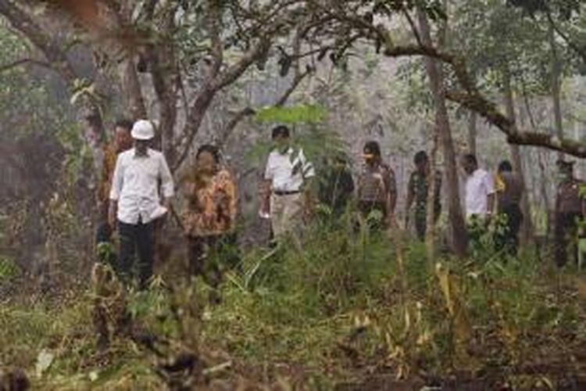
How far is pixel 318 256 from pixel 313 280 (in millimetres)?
281

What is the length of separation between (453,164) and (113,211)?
7.31 metres

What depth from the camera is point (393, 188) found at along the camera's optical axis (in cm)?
1820

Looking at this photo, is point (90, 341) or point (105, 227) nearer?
point (90, 341)

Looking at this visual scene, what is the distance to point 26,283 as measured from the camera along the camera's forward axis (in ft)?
52.3

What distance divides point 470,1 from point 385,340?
18307 millimetres

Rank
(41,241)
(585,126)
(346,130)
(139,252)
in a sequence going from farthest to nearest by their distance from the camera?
(585,126)
(346,130)
(41,241)
(139,252)

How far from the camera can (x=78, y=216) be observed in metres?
23.3

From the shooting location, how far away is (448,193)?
21313 mm

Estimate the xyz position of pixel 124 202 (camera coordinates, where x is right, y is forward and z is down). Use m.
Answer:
(-1.28, 14.36, 0.05)

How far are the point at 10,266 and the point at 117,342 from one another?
3.93 metres

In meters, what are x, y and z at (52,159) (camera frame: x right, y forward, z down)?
(-3.57, 27.98, -0.53)

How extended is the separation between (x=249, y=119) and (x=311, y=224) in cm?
1907

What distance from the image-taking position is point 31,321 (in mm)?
11935

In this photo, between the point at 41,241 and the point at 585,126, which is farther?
the point at 585,126

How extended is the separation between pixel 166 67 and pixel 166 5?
1068 millimetres

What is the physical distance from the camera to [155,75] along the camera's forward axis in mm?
15101

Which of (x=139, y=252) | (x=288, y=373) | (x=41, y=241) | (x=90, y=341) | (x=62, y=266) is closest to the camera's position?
(x=288, y=373)

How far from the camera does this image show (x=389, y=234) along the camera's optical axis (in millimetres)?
12845

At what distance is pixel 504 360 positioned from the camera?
29.3 ft

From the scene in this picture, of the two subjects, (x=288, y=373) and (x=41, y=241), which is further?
(x=41, y=241)

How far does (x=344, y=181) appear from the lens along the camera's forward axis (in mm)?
17598

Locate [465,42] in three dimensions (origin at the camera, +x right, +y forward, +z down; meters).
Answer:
(2.52, 27.59, -2.24)
